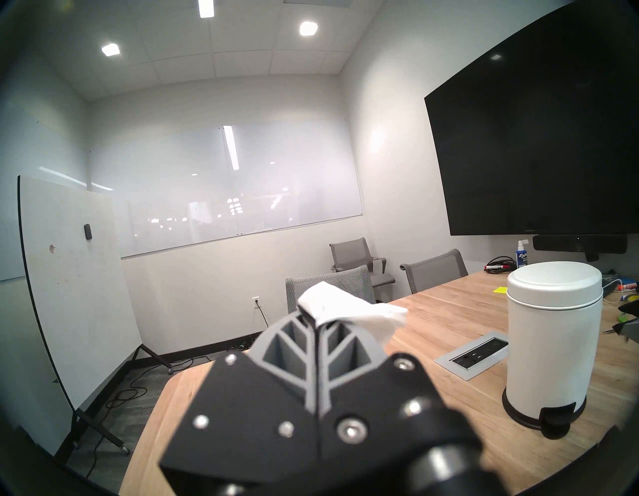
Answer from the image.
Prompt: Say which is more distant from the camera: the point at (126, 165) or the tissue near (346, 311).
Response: point at (126, 165)

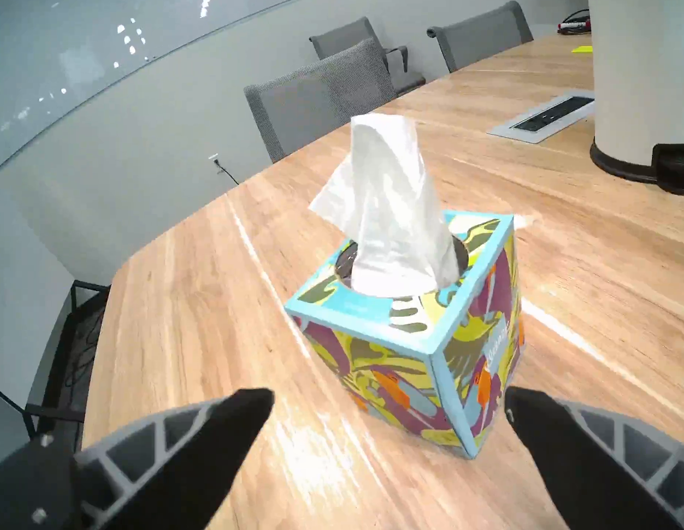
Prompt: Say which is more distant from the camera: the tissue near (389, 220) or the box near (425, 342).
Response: tissue

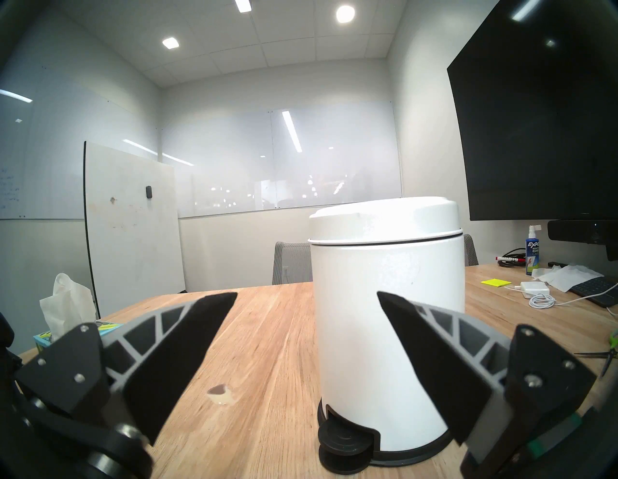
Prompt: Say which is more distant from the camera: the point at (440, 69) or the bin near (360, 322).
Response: point at (440, 69)

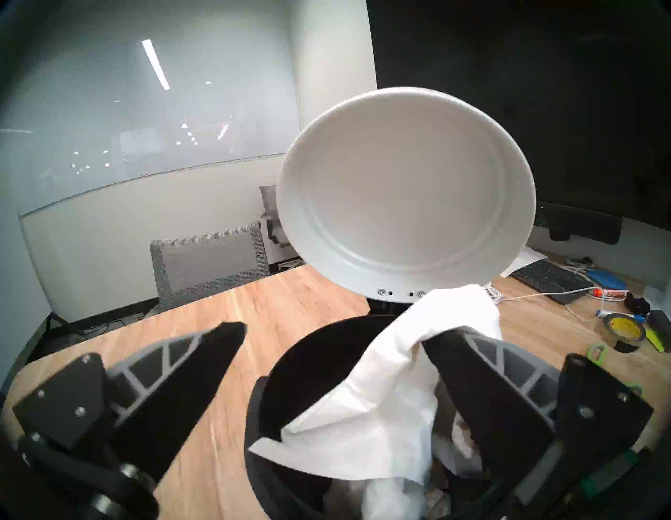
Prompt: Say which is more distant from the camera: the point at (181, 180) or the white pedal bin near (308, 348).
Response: point at (181, 180)

